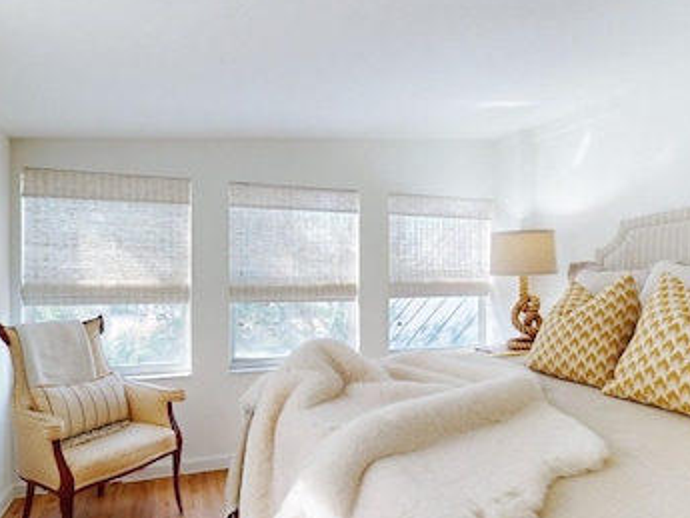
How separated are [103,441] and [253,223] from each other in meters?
1.61

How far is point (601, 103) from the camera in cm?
303

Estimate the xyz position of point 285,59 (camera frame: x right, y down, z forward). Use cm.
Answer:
(-26, -84, 211)

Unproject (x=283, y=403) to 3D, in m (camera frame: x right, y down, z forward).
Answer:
(-0.22, 0.50, 1.67)

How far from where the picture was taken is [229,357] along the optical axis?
3.24 m

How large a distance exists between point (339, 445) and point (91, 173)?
260 cm

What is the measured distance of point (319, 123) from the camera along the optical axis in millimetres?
3049

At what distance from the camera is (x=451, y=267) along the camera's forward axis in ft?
12.6

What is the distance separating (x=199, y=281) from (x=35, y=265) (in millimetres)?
965

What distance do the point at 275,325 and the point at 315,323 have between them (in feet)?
0.96

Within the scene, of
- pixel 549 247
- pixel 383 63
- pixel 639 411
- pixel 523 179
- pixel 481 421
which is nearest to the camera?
pixel 481 421

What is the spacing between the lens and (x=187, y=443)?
122 inches

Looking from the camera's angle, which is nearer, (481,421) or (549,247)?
(481,421)

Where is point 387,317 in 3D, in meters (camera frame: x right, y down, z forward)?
(0.29, 0.43, 3.61)

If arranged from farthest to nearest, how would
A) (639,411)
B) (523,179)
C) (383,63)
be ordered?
(523,179) → (383,63) → (639,411)

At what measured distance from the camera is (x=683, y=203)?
265 cm

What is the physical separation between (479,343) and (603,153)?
1.67m

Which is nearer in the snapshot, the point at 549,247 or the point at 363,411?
the point at 363,411

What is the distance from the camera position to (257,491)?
1564 mm

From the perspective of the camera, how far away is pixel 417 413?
1237mm

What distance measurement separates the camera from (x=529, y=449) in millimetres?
1157

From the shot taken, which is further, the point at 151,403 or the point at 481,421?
the point at 151,403

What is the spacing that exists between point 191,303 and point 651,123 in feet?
9.39
